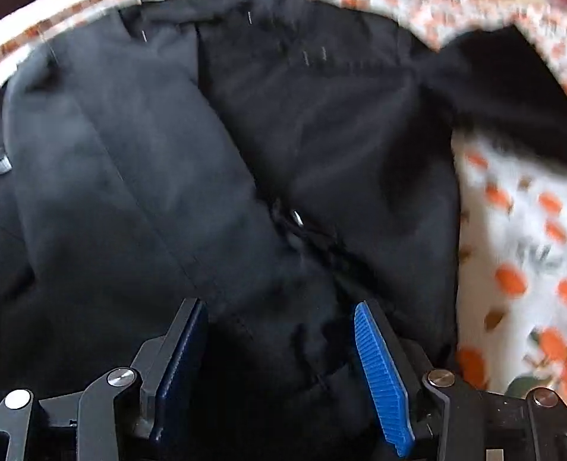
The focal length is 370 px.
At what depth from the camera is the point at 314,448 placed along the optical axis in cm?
11.1

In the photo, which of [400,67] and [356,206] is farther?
[400,67]

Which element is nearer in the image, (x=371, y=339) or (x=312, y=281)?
(x=371, y=339)

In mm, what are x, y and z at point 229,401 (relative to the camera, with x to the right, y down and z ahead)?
(-19, 61, 120)

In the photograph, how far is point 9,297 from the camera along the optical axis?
0.136 metres

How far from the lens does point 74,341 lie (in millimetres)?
127

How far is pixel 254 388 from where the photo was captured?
12.4cm

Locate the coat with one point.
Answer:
[177,143]

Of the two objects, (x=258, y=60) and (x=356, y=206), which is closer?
(x=356, y=206)

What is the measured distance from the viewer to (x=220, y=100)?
268 millimetres

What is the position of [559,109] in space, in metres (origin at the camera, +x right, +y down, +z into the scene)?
(0.253, -0.107, 0.250)

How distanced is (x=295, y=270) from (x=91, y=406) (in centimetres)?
10.2

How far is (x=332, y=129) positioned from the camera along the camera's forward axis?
0.750 feet

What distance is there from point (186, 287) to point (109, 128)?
14.1cm

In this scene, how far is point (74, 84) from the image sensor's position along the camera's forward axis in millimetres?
263

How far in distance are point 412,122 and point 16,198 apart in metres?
0.265

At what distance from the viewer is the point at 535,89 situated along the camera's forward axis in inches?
10.42

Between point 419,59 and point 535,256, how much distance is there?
7.96 inches
